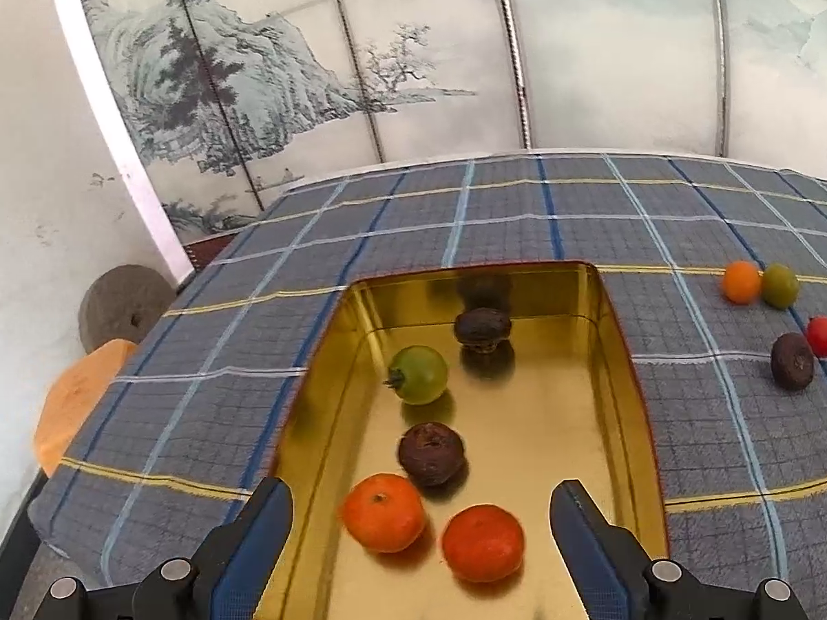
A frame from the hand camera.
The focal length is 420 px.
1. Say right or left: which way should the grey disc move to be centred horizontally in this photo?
Right.
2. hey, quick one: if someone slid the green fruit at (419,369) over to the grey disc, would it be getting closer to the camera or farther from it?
Farther.
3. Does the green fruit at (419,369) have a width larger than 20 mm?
Yes.
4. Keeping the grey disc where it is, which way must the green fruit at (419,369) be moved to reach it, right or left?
Left.
